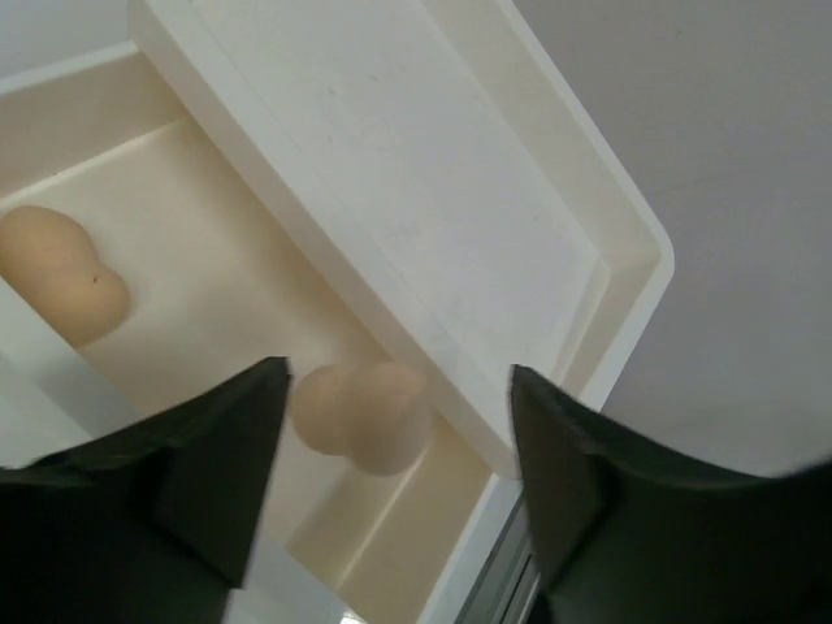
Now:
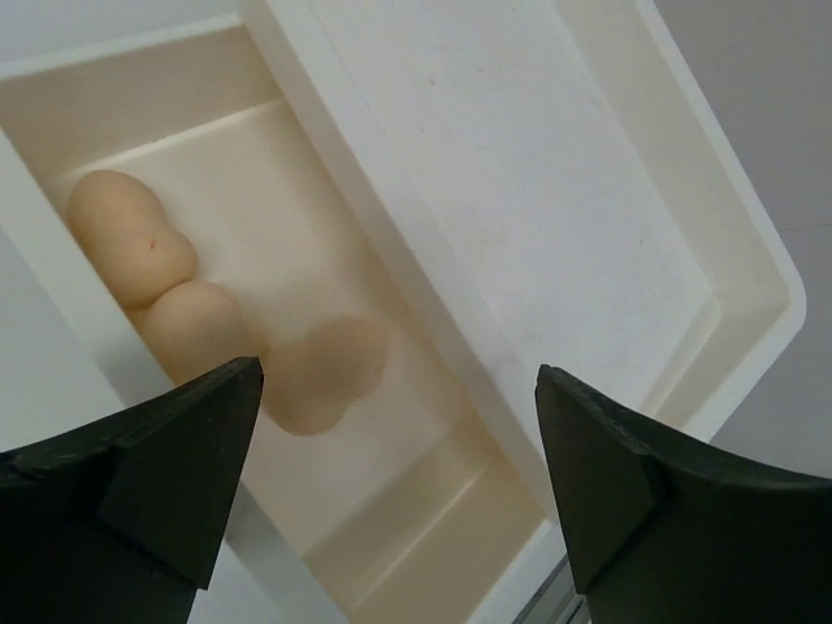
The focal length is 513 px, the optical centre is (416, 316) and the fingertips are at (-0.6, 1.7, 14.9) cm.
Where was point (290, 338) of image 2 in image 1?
[231, 346]
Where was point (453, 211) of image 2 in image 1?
[370, 210]
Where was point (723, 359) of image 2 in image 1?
[616, 311]
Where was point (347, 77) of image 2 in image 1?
[255, 96]
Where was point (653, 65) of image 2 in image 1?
[521, 59]
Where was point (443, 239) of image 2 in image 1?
[368, 237]
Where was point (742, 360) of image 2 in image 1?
[631, 310]
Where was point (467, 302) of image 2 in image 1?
[397, 289]
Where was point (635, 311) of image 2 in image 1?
[539, 279]
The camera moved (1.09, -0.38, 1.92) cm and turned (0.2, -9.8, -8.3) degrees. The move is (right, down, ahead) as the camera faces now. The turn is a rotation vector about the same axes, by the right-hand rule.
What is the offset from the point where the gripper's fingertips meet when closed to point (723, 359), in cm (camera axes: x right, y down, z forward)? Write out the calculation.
Same point in image 1: (616, 311)
Lens distortion: small
Corrected for the turn = (616, 311) rotated by (-0.2, 9.8, 8.3) degrees = (723, 351)
Disparity in y = 351 - 359 = -8 px, too small to triangulate
Depth ~ 25.9 cm
Right of the camera ~ 15.7 cm
Down from the camera ~ 2.2 cm
Offset = (right, down, depth) - fingertips = (15.7, 2.2, 25.9) - (-0.6, 1.7, 14.9) = (16.3, 0.5, 11.0) cm
Between the fingers? no
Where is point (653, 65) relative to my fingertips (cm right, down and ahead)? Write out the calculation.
Same point in image 1: (521, 59)
Lens distortion: small
Corrected for the turn = (521, 59) rotated by (-0.2, 9.8, 8.3) degrees = (655, 72)
Disparity in y = 72 - 65 = 7 px, too small to triangulate
Depth ~ 27.1 cm
Right of the camera ~ 12.7 cm
Down from the camera ~ -13.5 cm
Offset = (right, down, depth) - fingertips = (12.7, -13.5, 27.1) - (-0.6, 1.7, 14.9) = (13.3, -15.2, 12.2) cm
Between the fingers? no
